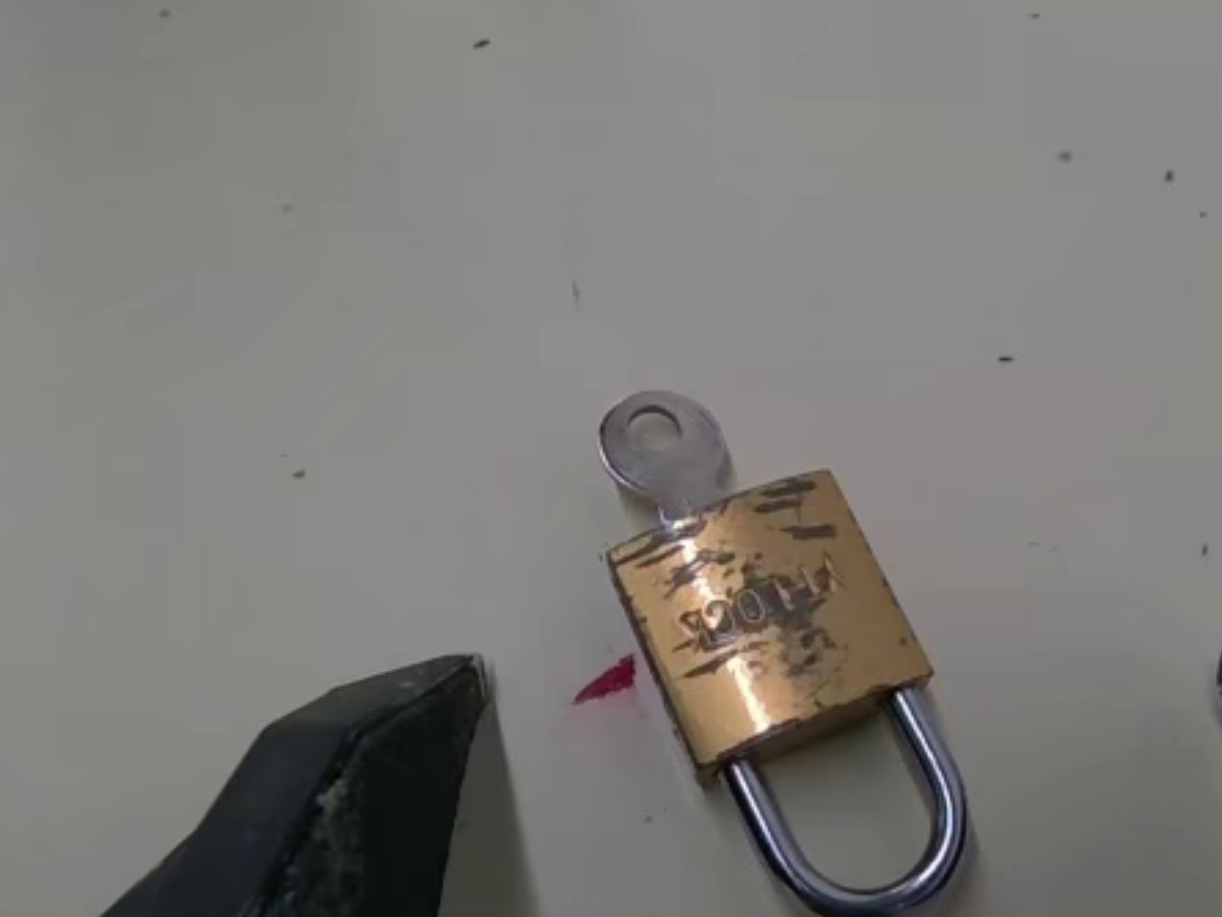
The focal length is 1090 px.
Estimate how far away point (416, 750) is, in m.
0.082
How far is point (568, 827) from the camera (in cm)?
10.0
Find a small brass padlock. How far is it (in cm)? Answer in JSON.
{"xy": [774, 634], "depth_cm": 9.8}
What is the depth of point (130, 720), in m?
0.103
